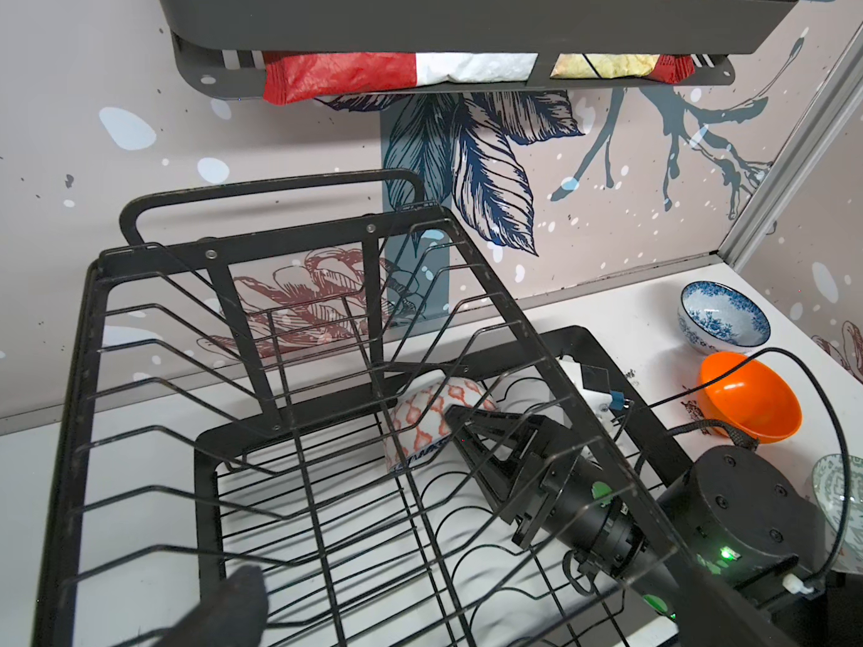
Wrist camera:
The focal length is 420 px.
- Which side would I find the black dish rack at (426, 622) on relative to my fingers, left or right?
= left
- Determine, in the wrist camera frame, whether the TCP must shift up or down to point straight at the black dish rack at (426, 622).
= down
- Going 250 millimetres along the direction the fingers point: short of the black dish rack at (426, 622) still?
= No
